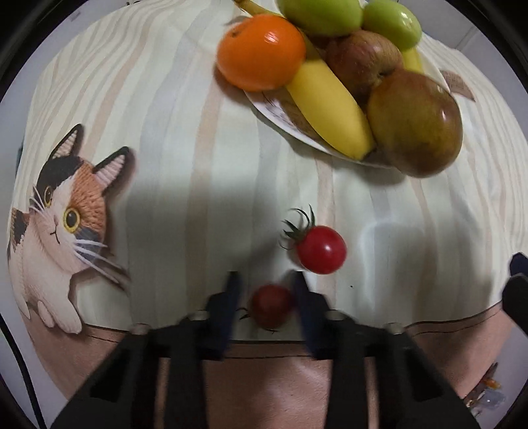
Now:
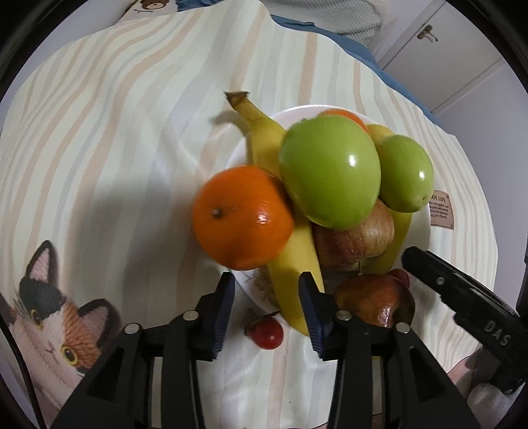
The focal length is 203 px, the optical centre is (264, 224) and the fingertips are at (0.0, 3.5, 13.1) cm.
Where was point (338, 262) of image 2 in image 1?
[356, 68]
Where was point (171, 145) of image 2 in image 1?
[193, 38]
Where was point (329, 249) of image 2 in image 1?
[343, 62]
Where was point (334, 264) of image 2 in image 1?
[353, 74]
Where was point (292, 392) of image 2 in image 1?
[350, 270]
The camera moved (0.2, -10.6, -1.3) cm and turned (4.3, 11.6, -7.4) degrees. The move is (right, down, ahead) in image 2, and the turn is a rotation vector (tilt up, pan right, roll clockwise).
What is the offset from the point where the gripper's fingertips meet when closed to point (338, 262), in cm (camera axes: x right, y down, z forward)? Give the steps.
In image 1: (356, 68)
Lens distortion: too large to triangulate
Depth ≈ 12.1 cm
Right of the camera ≈ 4.7 cm
Down from the camera ≈ 2.4 cm
From the fingertips = (right, down, depth) - fingertips = (4.7, 2.4, 12.1) - (0.0, 3.5, 13.1) = (4.7, -1.1, -1.0) cm
Between the fingers? maybe
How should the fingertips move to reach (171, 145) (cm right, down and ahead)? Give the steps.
In image 1: (193, 38)
Lens distortion: too large to triangulate
Depth ≈ 12.1 cm
Right of the camera ≈ -6.3 cm
Down from the camera ≈ -5.4 cm
From the fingertips = (right, down, depth) - fingertips = (-6.3, -5.4, 12.1) - (0.0, 3.5, 13.1) = (-6.3, -8.9, -1.0) cm
Between the fingers? no
